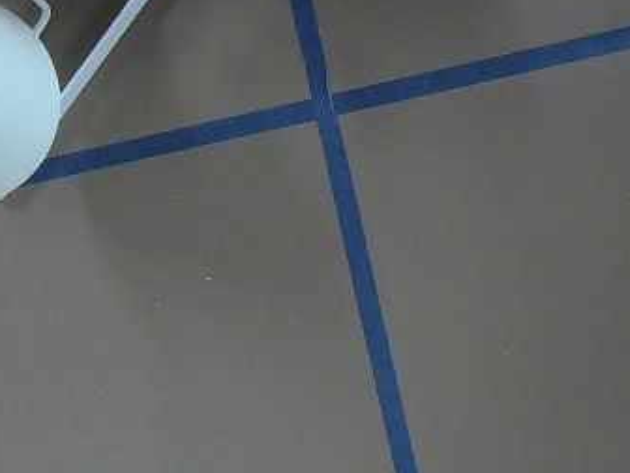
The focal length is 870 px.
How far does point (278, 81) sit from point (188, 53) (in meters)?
0.042

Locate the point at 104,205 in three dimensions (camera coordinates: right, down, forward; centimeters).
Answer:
(-9.3, -1.4, 39.0)

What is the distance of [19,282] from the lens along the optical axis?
0.392 m

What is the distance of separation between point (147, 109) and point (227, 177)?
0.046 meters

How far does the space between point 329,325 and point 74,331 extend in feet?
0.372

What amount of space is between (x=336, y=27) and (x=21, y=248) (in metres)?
0.171

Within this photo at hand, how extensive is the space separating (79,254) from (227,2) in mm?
129

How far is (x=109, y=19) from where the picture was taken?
38.4cm

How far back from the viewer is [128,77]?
387mm

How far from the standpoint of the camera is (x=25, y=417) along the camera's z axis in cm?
39.5

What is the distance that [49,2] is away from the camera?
0.385m

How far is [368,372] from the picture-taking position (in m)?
0.387

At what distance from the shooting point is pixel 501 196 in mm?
381

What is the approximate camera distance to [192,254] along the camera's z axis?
38.9cm

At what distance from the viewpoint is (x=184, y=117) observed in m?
0.387

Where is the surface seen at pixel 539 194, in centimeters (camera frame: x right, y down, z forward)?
(9.9, -1.9, 38.0)

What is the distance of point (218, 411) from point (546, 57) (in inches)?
8.41

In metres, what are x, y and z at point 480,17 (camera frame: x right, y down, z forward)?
(0.073, -0.096, 0.379)
